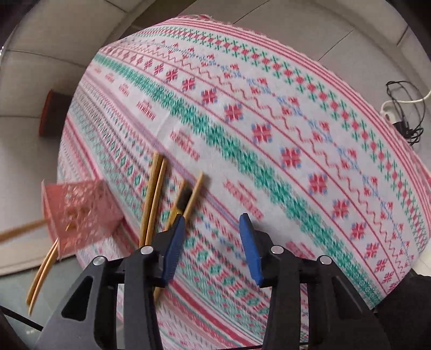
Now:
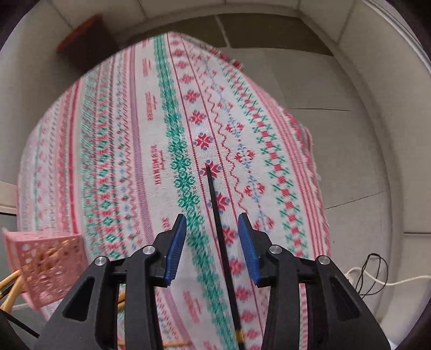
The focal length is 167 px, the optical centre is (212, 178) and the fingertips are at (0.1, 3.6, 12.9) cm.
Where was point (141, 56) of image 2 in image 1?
[103, 76]
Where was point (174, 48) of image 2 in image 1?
[122, 55]
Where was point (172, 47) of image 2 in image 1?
[119, 56]
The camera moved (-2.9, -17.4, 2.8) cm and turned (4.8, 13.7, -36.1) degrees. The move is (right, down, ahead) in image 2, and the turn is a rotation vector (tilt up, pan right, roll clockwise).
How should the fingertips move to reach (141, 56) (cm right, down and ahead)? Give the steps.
In image 1: (103, 76)
Lens distortion: too large to triangulate
Depth: about 17.2 cm
Right of the camera: about -10.1 cm
Down from the camera: about -17.1 cm
Offset = (right, down, depth) - fingertips = (-10.1, -17.1, 17.2) - (0.1, 3.6, 12.9) = (-10.2, -20.7, 4.3) cm
Between the fingers? no
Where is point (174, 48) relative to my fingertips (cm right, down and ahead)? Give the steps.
In image 1: (122, 55)
Lens distortion: too large to triangulate
Depth: about 17.2 cm
Right of the camera: about -5.2 cm
Down from the camera: about -17.8 cm
Offset = (right, down, depth) - fingertips = (-5.2, -17.8, 17.2) - (0.1, 3.6, 12.9) = (-5.3, -21.4, 4.3) cm
Between the fingers? no
